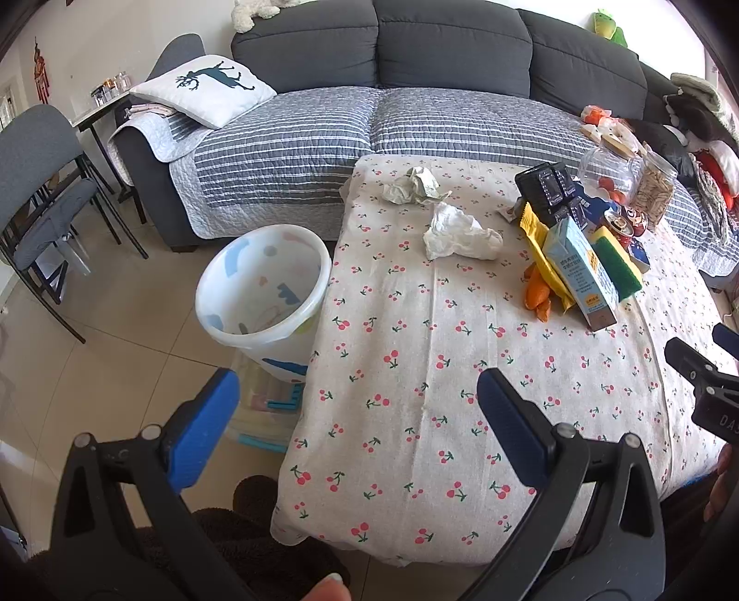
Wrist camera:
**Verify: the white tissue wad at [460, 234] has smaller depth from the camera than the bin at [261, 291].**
Yes.

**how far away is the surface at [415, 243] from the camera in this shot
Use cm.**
34.1 centimetres.

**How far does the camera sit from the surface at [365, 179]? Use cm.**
45.6 centimetres.

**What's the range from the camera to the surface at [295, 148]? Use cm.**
54.8 centimetres.

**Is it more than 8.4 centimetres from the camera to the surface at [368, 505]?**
Yes.

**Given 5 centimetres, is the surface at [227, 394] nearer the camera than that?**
No.

